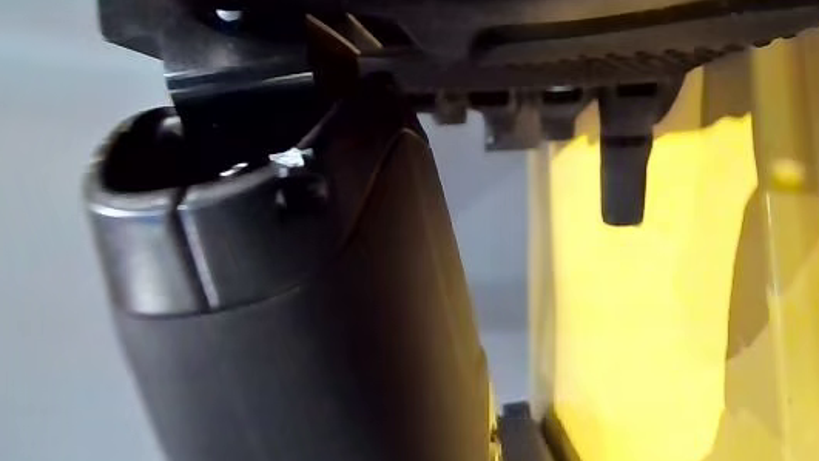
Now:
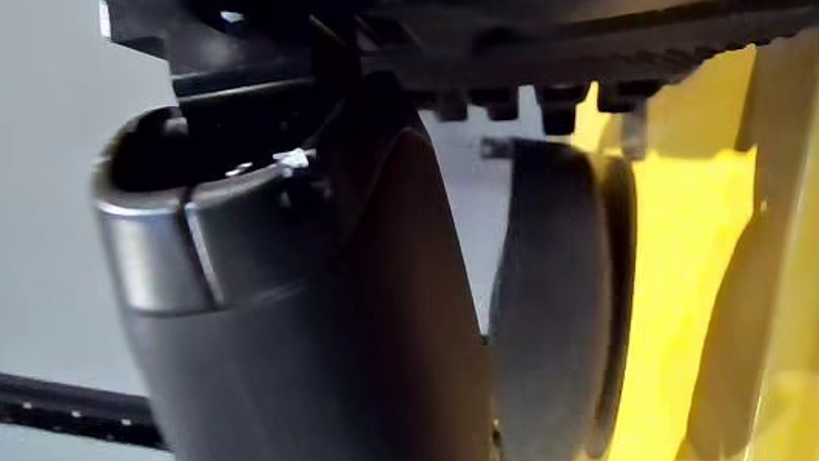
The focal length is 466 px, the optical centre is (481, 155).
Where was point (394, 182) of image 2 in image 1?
on the gripper
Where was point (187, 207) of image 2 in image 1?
on the gripper
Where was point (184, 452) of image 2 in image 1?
on the gripper
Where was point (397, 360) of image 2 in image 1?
on the gripper
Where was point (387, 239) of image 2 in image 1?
on the gripper
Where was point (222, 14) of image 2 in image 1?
on the gripper
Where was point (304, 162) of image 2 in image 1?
on the gripper
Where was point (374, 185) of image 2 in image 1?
on the gripper
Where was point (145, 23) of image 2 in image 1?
on the gripper
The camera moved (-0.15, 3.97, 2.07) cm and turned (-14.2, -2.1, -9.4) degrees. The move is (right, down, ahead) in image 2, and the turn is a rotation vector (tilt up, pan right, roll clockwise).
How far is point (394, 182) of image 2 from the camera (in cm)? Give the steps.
Match in image 1: it moves with the camera, so can't triangulate
Estimated depth ≈ 7.1 cm
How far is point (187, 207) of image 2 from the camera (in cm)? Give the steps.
Match in image 1: it moves with the camera, so can't triangulate
Estimated depth ≈ 4.8 cm
